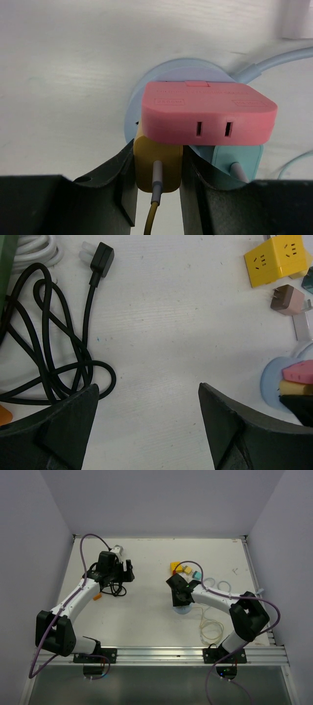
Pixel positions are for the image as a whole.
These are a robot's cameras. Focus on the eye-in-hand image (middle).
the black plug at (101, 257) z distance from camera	23 centimeters
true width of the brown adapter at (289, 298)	5 centimeters
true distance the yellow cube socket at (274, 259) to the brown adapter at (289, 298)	8 centimeters
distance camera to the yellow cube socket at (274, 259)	28 centimeters
